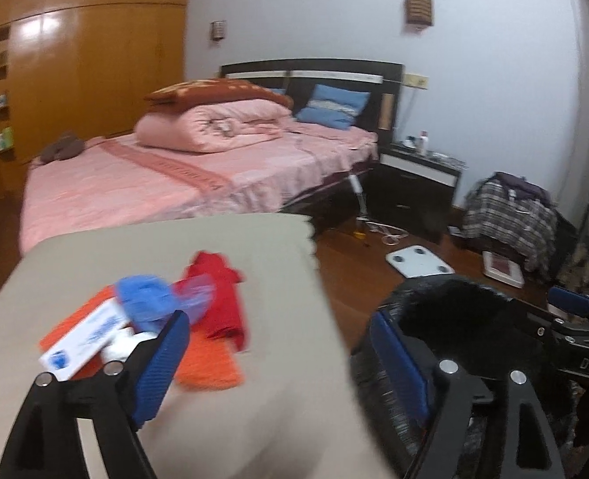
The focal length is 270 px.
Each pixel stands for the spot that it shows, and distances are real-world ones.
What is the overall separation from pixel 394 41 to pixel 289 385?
79.98 inches

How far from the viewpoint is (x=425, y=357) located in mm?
78

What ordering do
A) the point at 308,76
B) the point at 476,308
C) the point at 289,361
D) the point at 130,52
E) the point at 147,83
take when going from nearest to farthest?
the point at 289,361
the point at 476,308
the point at 308,76
the point at 130,52
the point at 147,83

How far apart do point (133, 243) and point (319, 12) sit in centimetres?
224.3

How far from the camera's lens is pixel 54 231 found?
1.724ft

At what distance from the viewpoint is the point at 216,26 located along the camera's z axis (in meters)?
2.161

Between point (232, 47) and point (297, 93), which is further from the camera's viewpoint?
point (232, 47)

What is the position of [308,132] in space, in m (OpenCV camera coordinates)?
(0.092, -0.669, 1.605)

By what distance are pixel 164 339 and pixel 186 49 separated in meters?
3.805

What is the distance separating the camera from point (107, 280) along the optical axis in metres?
0.335

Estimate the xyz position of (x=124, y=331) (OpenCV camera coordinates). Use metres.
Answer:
(-0.167, 0.092, 0.219)

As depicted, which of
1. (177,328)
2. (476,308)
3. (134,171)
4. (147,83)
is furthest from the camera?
(147,83)

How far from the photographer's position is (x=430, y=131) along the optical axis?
1546 mm

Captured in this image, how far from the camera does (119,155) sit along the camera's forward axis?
3.819ft

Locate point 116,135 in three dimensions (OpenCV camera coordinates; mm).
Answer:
(-2096, -1237, 2533)

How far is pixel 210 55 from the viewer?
8.131ft

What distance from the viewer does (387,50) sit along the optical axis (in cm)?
147.2

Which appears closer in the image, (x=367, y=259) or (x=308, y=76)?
(x=367, y=259)

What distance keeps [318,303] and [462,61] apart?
1830 mm

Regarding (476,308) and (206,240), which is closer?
(476,308)

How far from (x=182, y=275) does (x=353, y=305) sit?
80.9 centimetres

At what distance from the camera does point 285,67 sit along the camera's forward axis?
1976 mm

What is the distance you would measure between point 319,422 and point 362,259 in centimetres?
114.1
